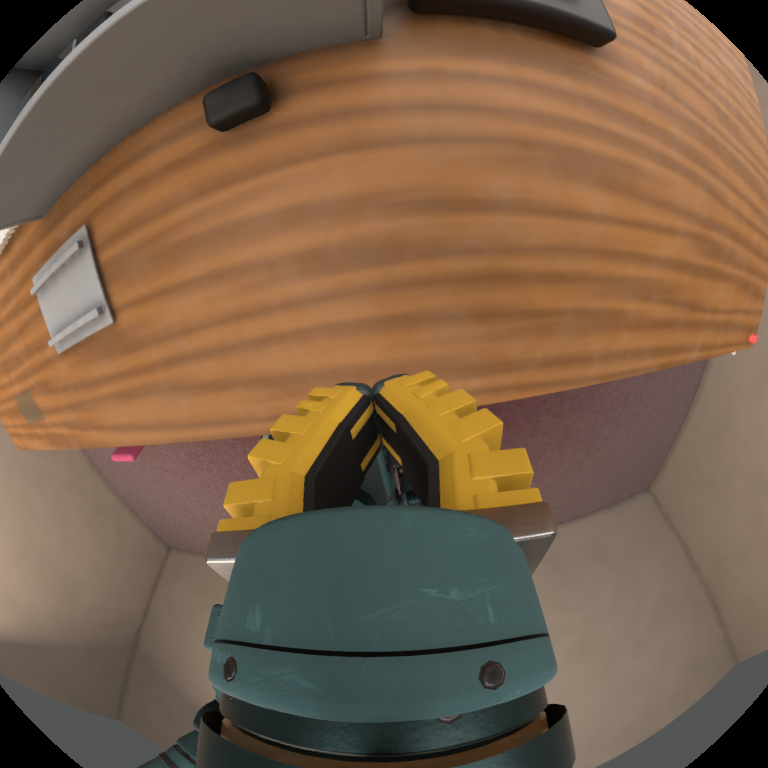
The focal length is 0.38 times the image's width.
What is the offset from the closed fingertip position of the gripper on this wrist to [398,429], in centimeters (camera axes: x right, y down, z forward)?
(0.7, -0.1, -2.3)

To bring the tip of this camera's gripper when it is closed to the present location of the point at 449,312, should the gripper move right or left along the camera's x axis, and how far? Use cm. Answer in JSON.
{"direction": "right", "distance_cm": 4.9}

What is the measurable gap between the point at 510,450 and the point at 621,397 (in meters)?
1.664

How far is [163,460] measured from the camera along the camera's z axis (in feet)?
4.403

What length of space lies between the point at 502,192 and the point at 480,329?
10.1cm

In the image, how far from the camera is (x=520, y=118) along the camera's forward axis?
12.5 cm

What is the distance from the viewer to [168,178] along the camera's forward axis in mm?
135

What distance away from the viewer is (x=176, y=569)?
181.6 centimetres

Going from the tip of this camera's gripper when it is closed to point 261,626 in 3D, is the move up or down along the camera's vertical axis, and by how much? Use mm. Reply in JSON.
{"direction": "down", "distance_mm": 17}

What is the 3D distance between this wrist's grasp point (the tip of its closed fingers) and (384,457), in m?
0.614

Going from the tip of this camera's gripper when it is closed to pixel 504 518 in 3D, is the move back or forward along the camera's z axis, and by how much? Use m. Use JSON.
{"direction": "back", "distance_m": 0.065}

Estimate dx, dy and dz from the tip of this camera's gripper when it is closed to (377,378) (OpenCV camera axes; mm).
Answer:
(-2, -20, 109)

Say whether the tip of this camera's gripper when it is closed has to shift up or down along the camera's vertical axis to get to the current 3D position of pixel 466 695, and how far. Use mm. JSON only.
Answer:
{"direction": "down", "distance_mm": 19}

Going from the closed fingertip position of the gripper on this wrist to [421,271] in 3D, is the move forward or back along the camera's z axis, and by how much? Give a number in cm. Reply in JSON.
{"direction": "forward", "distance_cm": 6.8}

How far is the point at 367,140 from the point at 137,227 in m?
0.185

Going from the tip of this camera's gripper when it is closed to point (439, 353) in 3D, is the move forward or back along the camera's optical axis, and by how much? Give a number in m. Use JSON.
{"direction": "forward", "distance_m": 0.100}

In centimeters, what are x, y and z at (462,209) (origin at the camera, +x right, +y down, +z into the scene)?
(5.1, -11.3, 16.3)

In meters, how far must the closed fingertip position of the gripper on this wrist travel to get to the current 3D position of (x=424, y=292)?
0.113

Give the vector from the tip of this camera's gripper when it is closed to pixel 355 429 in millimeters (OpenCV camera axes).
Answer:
(-7, 0, -15)

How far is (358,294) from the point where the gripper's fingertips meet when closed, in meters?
0.108
